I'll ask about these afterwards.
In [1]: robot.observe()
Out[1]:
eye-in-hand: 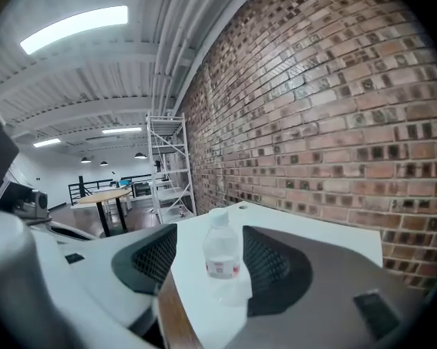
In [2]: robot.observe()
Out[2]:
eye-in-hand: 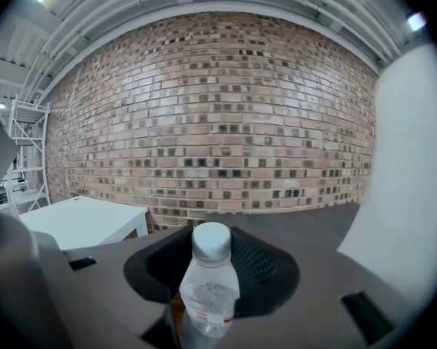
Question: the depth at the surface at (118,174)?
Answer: roughly 2.0 ft

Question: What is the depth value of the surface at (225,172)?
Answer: roughly 2.0 ft

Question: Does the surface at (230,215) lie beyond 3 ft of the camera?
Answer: no

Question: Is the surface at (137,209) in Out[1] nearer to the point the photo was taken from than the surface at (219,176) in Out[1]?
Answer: no

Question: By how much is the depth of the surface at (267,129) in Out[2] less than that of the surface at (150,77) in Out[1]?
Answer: 3.6 ft

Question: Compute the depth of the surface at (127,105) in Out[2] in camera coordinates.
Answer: roughly 1.8 ft

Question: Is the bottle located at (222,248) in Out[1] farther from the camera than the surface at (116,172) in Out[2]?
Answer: no

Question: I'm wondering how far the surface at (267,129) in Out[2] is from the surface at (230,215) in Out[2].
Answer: roughly 1.7 ft

